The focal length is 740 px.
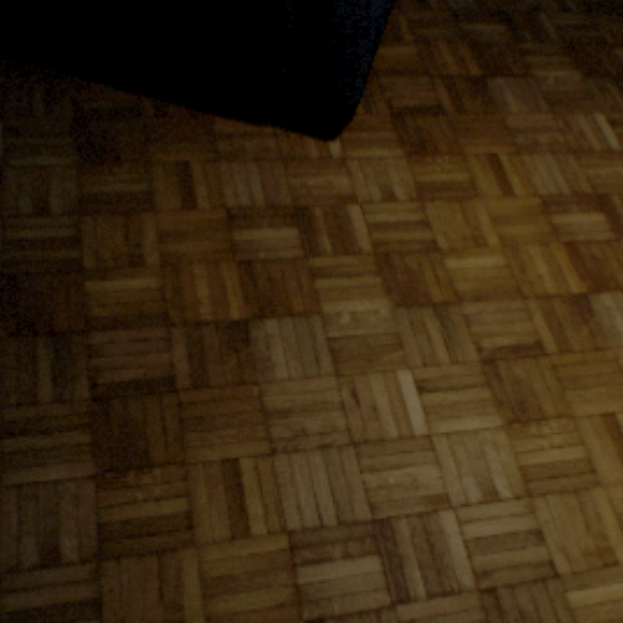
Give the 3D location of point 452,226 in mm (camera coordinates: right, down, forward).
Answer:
(538, -310, 2861)

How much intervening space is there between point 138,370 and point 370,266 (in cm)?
90

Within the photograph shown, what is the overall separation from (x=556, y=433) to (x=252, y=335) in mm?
1033

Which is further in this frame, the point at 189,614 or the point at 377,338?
the point at 377,338

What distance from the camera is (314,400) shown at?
7.56 feet

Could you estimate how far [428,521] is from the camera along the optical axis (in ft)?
6.86

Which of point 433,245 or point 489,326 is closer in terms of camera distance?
point 489,326

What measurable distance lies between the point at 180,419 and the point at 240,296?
51 cm

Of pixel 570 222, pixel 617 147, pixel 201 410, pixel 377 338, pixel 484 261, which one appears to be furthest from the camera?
pixel 617 147

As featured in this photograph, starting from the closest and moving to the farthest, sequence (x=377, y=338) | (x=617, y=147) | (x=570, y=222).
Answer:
(x=377, y=338), (x=570, y=222), (x=617, y=147)

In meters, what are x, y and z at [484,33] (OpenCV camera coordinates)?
(0.83, -1.30, 3.70)

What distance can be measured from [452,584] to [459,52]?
8.28 feet

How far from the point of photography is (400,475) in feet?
7.14

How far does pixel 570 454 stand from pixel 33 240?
189 cm

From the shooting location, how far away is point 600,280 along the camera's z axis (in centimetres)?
278

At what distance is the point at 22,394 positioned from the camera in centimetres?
220

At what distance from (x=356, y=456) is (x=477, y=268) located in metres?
0.93

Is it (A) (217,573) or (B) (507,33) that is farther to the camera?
(B) (507,33)

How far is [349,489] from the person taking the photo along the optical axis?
2129mm

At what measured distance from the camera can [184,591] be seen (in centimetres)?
189

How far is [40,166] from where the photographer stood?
2.79 m

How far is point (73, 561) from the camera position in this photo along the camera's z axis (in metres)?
1.91

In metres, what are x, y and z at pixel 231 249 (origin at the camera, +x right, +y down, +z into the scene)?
(-0.27, -0.20, 2.65)
